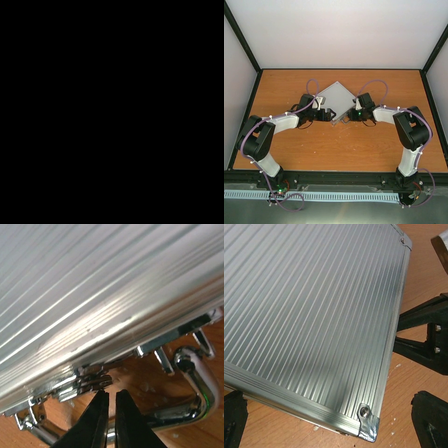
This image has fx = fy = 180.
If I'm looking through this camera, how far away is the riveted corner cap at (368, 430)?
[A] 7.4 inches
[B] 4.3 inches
B
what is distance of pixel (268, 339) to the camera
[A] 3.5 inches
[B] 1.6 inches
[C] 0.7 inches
A
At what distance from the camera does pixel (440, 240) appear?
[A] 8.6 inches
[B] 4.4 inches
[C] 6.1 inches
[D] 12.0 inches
C
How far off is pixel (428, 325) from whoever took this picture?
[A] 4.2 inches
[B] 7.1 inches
B
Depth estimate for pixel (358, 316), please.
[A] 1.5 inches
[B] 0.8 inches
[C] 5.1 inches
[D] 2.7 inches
C
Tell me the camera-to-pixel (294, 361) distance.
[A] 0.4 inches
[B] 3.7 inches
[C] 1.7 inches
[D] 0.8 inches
B
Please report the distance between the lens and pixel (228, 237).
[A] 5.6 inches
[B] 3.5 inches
B
